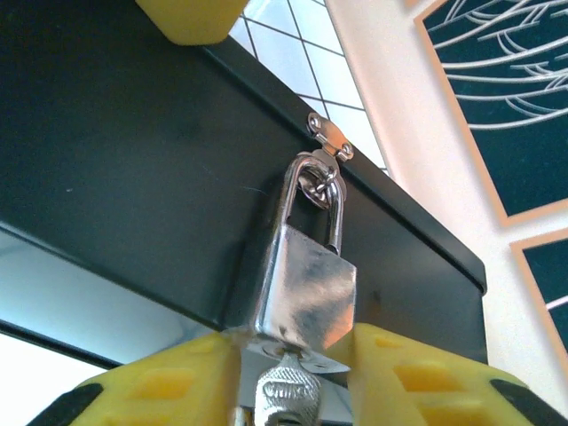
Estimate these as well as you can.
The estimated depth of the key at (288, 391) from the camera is 7.5 cm.
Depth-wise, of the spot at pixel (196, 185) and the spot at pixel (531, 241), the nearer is the spot at pixel (196, 185).
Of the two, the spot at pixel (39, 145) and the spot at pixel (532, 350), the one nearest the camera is the spot at pixel (39, 145).
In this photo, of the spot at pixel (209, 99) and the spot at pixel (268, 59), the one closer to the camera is the spot at pixel (209, 99).
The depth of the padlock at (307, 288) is 8.3 cm.
